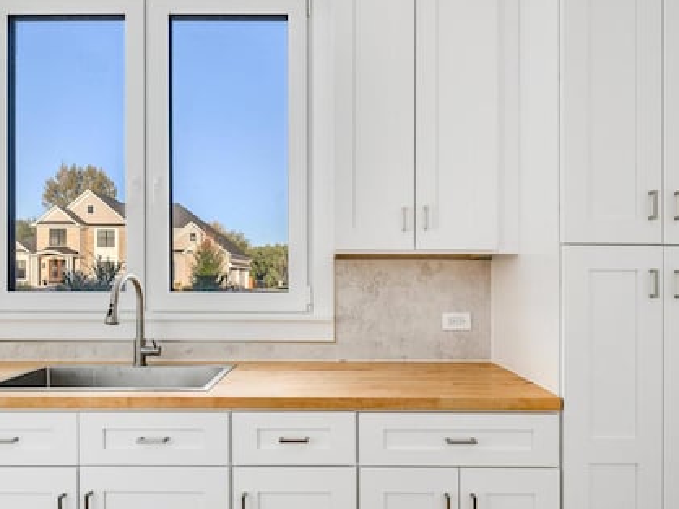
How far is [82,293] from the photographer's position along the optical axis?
2461mm

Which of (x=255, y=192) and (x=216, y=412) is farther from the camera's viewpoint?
(x=255, y=192)

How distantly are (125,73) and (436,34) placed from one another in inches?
49.0

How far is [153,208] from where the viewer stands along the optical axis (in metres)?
2.46

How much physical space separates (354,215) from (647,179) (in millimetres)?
921

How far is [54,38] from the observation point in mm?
2529

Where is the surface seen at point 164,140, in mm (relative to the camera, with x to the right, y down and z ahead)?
(-710, -458, 2475)

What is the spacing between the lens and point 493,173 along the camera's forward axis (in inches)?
86.0

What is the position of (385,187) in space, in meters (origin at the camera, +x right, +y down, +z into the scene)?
(0.16, -0.23, 2.18)

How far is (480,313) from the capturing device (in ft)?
8.09

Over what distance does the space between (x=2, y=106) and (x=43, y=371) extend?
1.10 m

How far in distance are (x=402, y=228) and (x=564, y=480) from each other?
0.96 meters

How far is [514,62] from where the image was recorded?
219 centimetres

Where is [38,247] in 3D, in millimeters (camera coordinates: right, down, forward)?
(-1259, -25, 2503)

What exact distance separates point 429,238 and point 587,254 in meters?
0.56

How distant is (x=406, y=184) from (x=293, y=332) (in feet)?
2.44

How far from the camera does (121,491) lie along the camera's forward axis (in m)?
1.71

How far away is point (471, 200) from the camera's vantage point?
2.19m

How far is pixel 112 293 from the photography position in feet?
7.02

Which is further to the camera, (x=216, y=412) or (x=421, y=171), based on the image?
(x=421, y=171)

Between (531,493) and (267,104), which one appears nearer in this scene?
(531,493)
